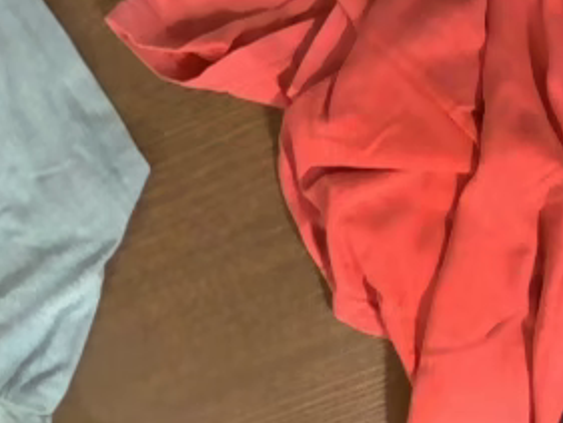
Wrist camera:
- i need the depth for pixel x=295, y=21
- Estimated at 0.295 metres.
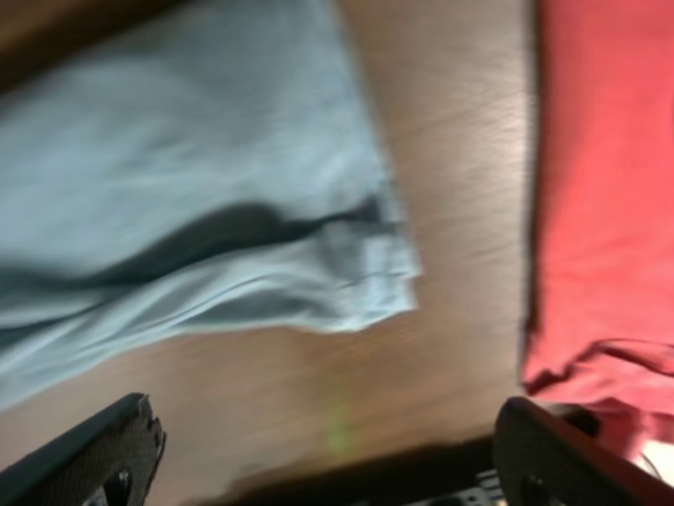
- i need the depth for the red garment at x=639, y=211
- Estimated at 0.179 metres.
